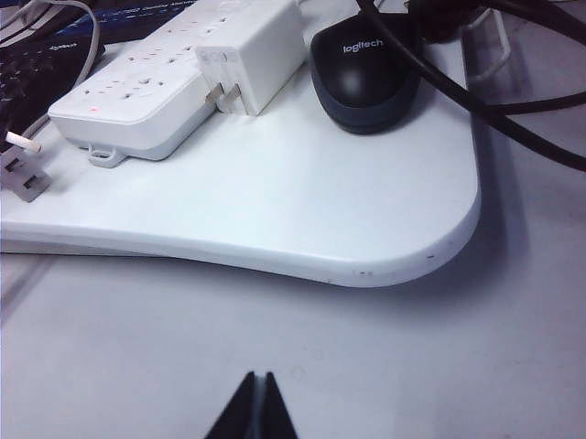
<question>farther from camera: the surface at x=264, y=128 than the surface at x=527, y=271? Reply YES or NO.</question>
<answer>YES</answer>
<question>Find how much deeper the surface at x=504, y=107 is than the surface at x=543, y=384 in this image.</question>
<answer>Around 5in deeper.</answer>
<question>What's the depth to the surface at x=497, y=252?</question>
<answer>It's about 9in away.</answer>
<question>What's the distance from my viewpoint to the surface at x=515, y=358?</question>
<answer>I'd estimate 7in.</answer>
